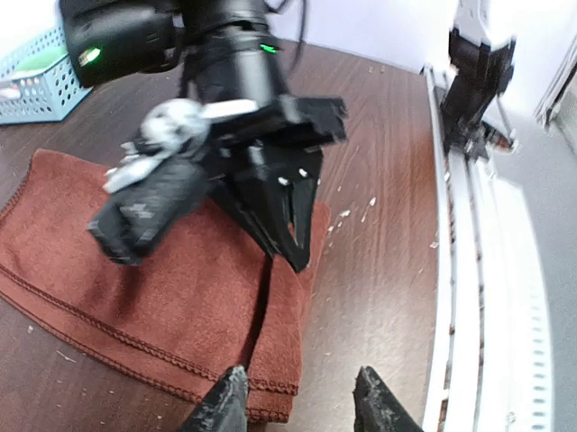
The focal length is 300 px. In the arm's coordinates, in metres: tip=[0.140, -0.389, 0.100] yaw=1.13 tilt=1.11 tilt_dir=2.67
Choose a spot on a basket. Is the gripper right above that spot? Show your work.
Basket: pixel (55, 94)
Going straight down, the gripper lands at: (289, 402)
Offset right in the image ~ -0.312 m
Offset up in the image ~ 0.285 m
Image right, in the arm's axes = (cos(yaw), sin(yaw)) = (cos(1.13), sin(1.13)) = (0.427, 0.904)
Image up, in the arm's axes = (-sin(yaw), cos(yaw)) = (-0.904, 0.427)
Move = offset right * image right + offset up * image up = -0.312 * (0.427, 0.904) + 0.285 * (-0.904, 0.427) = (-0.391, -0.160) m
Goal = tip + move = (0.140, -0.389) + (-0.391, -0.160) = (-0.251, -0.549) m
Distance to move = sqrt((-0.391)**2 + (-0.160)**2) = 0.422 m
Lined up (within 0.02 m)? 0.422 >= 0.02, so no
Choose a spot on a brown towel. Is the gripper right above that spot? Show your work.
Brown towel: pixel (171, 319)
Going straight down, the gripper lands at: (289, 402)
Offset right in the image ~ -0.080 m
Offset up in the image ~ 0.050 m
Image right, in the arm's axes = (cos(yaw), sin(yaw)) = (cos(1.13), sin(1.13)) = (0.427, 0.904)
Image up, in the arm's axes = (-sin(yaw), cos(yaw)) = (-0.904, 0.427)
Move = offset right * image right + offset up * image up = -0.080 * (0.427, 0.904) + 0.050 * (-0.904, 0.427) = (-0.079, -0.051) m
Goal = tip + move = (0.140, -0.389) + (-0.079, -0.051) = (0.061, -0.440) m
Distance to move = sqrt((-0.079)**2 + (-0.051)**2) = 0.094 m
Lined up (within 0.02 m)? 0.094 >= 0.02, so no
